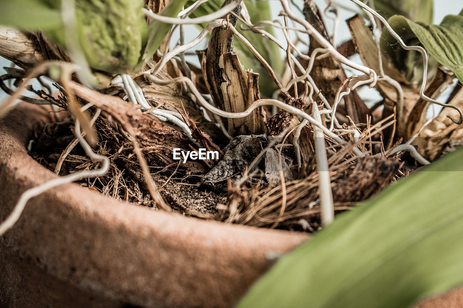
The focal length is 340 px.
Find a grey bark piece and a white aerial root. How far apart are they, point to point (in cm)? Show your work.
Grey bark piece: pixel (236, 158), depth ≈ 17.8 cm
White aerial root: pixel (251, 108), depth ≈ 15.4 cm
Gap in the image plane ≈ 2.4 cm
Depth gap = 17.8 − 15.4 = 2.4 cm
Total distance = √(gap in the image plane² + depth gap²) = √(2.4² + 2.4²) = 3.4 cm
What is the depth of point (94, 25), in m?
0.130
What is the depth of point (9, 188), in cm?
13.4
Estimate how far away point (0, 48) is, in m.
0.159
